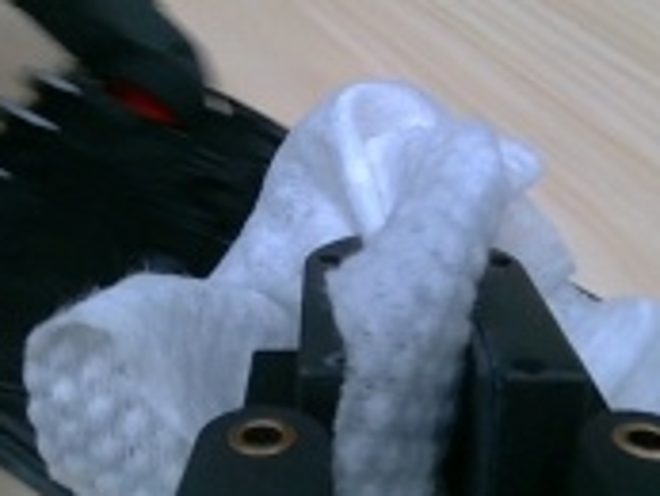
The image puts the white wipe @ [413, 303] at a depth of 0.078 m.
The distance from the camera to the spot at pixel [360, 211] is 0.088 m.
As the crow flies, the white wipe @ [413, 303] to the spot at pixel [120, 402] is 0.029 m.
Of the spot at pixel [120, 402] and the spot at pixel [318, 1], the lower depth value goes to the spot at pixel [120, 402].
Between the spot at pixel [223, 486] and the spot at pixel [127, 85], the more distant from the lens is the spot at pixel [127, 85].
The spot at pixel [127, 85] lies at a distance from the spot at pixel [291, 448] of about 0.089 m.
The spot at pixel [276, 59] sits 0.206 m from the camera.
The spot at pixel [291, 448] appears at a camera distance of 0.066 m.
